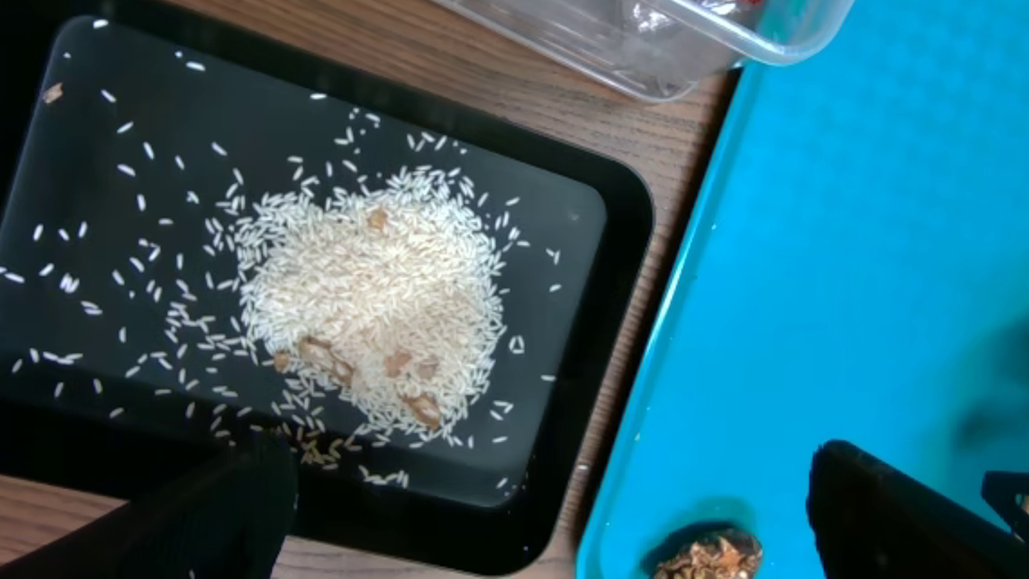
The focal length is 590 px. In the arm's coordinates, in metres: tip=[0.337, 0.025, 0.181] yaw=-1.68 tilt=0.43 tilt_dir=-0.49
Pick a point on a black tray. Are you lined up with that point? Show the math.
Black tray: at (467, 527)
Spot straight below the gripper: (488, 305)
Offset right in the image ≈ -0.010 m
Offset up in the image ≈ -0.106 m
Image right, in the arm's axes = (cos(yaw), sin(yaw)) = (cos(-1.68), sin(-1.68)) = (-0.109, -0.994)
Image up, in the arm's axes = (-sin(yaw), cos(yaw)) = (0.994, -0.109)
Move = offset right × image right + offset up × image up = -0.010 × (-0.109, -0.994) + (-0.106) × (0.994, -0.109) = (-0.104, 0.021) m
New position = tip + move = (0.337, 0.025) + (-0.104, 0.021) = (0.233, 0.046) m
Distance to move = √((-0.104)² + 0.021²) = 0.106 m
Lined up (within 0.02 m)? 0.106 ≥ 0.02, so no
